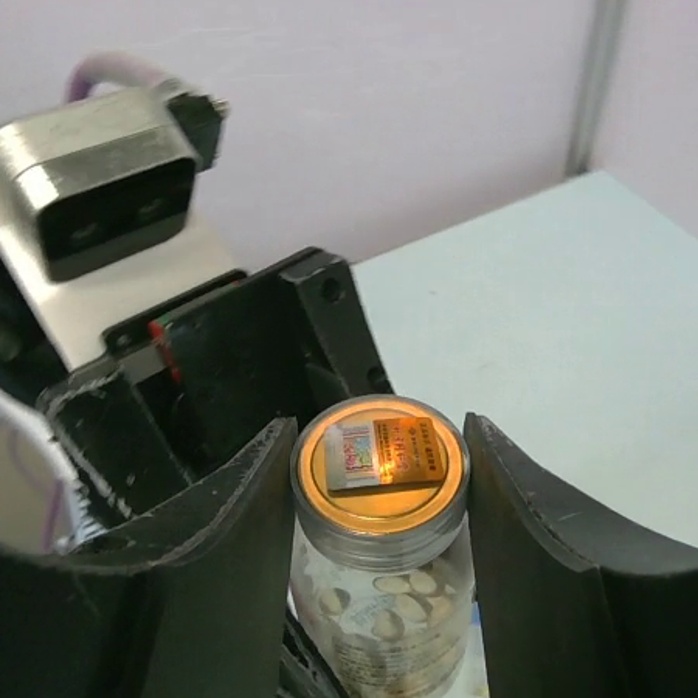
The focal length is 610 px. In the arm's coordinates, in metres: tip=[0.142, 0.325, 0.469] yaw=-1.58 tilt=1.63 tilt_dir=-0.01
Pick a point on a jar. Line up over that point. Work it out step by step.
Jar: pixel (383, 580)
Where the gripper would land: (380, 427)
Error right in the image ≈ 0.000 m
Error up in the image ≈ -0.033 m
Image right, in the arm's axes = (cos(yaw), sin(yaw)) = (cos(-1.58), sin(-1.58)) = (-0.009, -1.000)
Image up, in the arm's axes = (-sin(yaw), cos(yaw)) = (1.000, -0.009)
Move = error right × image right + error up × image up = 0.000 × (-0.009, -1.000) + (-0.033) × (1.000, -0.009) = (-0.033, 0.000) m
Target = tip + move = (0.142, 0.325) + (-0.033, 0.000) = (0.109, 0.325) m
Distance to move = √((-0.033)² + 0.000²) = 0.033 m
Already lined up (within 0.02 m)? 0.033 ≥ 0.02, so no
